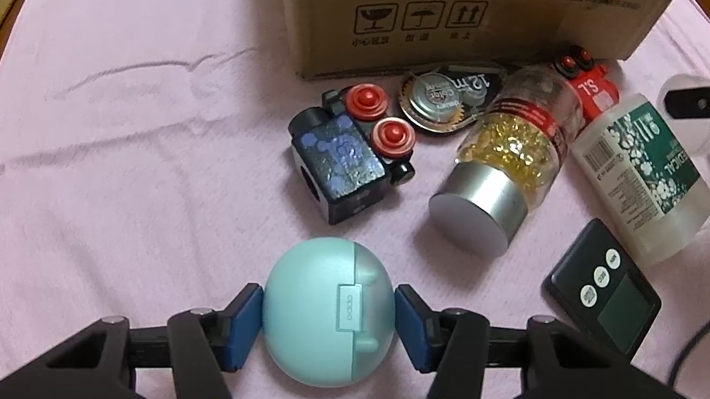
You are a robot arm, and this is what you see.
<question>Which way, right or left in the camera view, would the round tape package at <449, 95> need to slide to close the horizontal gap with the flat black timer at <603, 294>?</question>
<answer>right</answer>
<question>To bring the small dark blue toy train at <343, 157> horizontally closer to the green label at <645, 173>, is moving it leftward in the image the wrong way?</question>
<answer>yes</answer>
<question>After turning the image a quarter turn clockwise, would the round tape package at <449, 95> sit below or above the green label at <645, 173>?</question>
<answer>above</answer>
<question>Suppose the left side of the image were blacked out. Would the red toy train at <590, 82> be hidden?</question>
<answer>no</answer>
